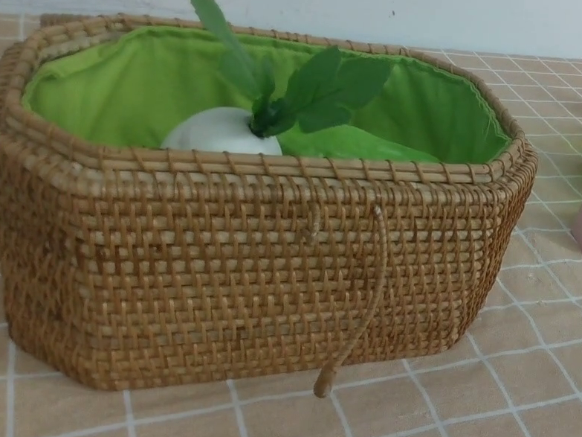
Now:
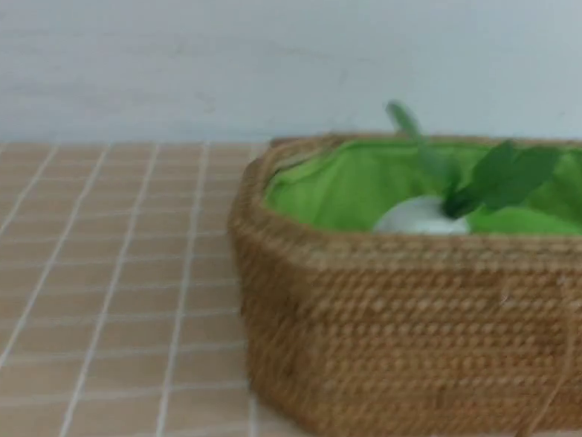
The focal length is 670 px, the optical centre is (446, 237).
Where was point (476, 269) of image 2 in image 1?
[285, 197]
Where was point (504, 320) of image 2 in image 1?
[314, 253]
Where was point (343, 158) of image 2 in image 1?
[132, 48]
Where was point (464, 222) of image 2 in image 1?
[274, 142]
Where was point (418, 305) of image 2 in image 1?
[215, 238]
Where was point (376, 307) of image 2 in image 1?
[164, 239]
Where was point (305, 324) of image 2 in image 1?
[74, 260]
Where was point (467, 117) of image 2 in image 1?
[286, 7]
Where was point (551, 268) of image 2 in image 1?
[369, 197]
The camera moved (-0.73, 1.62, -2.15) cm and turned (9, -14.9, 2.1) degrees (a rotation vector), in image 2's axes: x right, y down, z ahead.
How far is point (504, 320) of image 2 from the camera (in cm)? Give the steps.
Same point in image 1: (314, 253)
Lens distortion: small
Without the rotation = (314, 253) rotated by (-9, 14.9, -2.1) degrees = (492, 361)
Parallax in y = 361 - 320 = 41 px
Pixels from centre = 361 - 237 = 124 px
Depth = (focal length × move down - pixels from centre × move ahead) / parallax = (670 × 1.62 - 124 × (-2.15)) / 41 = (1085.4 - (-266.6)) / 41 = 1352 / 41 = 33.0 cm
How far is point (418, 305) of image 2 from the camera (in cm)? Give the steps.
Same point in image 1: (215, 238)
Lens distortion: small
Without the rotation = (215, 238) rotated by (-9, 14.9, -2.1) degrees = (398, 347)
Parallax in y = 347 - 305 = 42 px
Pixels from centre = 347 - 237 = 110 px
Depth = (focal length × move down - pixels from centre × move ahead) / parallax = (670 × 1.62 - 110 × (-2.15)) / 42 = (1085.4 - (-236.5)) / 42 = 1321.9 / 42 = 31.5 cm
